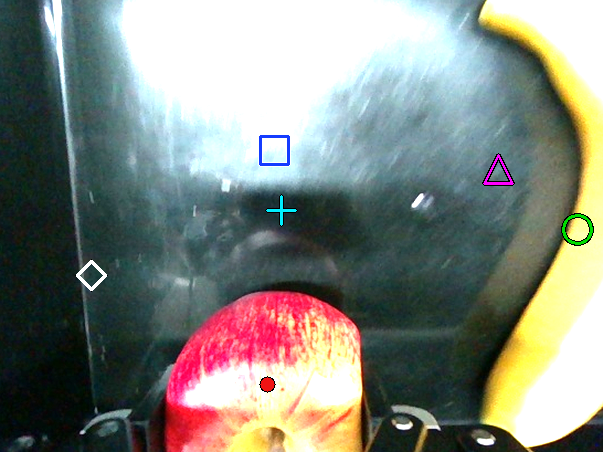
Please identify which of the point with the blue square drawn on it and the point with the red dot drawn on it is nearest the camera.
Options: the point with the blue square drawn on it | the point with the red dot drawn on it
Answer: the point with the red dot drawn on it
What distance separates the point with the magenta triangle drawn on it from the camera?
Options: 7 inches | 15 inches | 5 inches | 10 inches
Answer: 7 inches
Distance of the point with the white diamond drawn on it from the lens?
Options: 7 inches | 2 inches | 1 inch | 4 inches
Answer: 7 inches
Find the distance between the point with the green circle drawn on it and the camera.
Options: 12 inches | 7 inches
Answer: 7 inches
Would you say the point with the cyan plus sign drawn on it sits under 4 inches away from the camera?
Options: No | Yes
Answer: No
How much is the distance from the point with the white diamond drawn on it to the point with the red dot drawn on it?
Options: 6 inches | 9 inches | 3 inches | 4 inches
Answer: 4 inches
